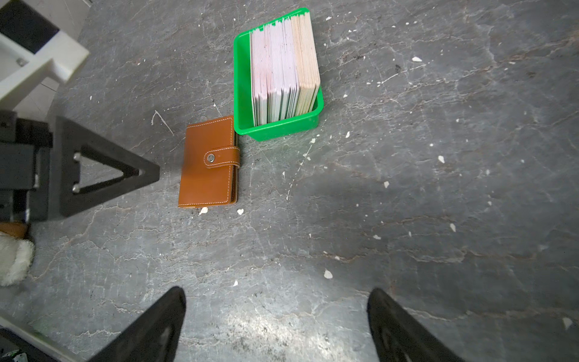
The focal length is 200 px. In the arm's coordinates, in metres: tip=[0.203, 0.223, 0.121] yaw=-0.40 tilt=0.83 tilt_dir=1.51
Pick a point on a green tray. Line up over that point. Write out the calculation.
Green tray: pixel (279, 128)
Going straight down, the gripper lands at: (314, 272)
Offset right in the picture ≈ -0.026 m
Offset up in the picture ≈ 0.136 m
Picture right, in the arm's axes = (cos(yaw), sin(yaw)) = (cos(-0.40), sin(-0.40)) = (0.921, -0.389)
Picture up, in the arm's axes = (-sin(yaw), cos(yaw)) = (0.389, 0.921)
Move = offset right × picture right + offset up × picture up = -0.026 × (0.921, -0.389) + 0.136 × (0.389, 0.921) = (0.029, 0.135) m
Goal = tip + move = (0.203, 0.223) + (0.029, 0.135) = (0.232, 0.358) m
Length of the move = √(0.029² + 0.135²) = 0.138 m
Lined up before moving (within 0.02 m)? 0.138 ≥ 0.02, so no
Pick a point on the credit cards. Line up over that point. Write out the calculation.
Credit cards: pixel (281, 72)
Going straight down, the gripper lands at: (314, 272)
Offset right in the picture ≈ -0.013 m
Offset up in the picture ≈ 0.176 m
Picture right, in the arm's axes = (cos(yaw), sin(yaw)) = (cos(-0.40), sin(-0.40)) = (0.921, -0.389)
Picture up, in the arm's axes = (-sin(yaw), cos(yaw)) = (0.389, 0.921)
Move = offset right × picture right + offset up × picture up = -0.013 × (0.921, -0.389) + 0.176 × (0.389, 0.921) = (0.056, 0.167) m
Goal = tip + move = (0.203, 0.223) + (0.056, 0.167) = (0.259, 0.390) m
Length of the move = √(0.056² + 0.167²) = 0.176 m
Lined up before moving (within 0.02 m)? 0.176 ≥ 0.02, so no
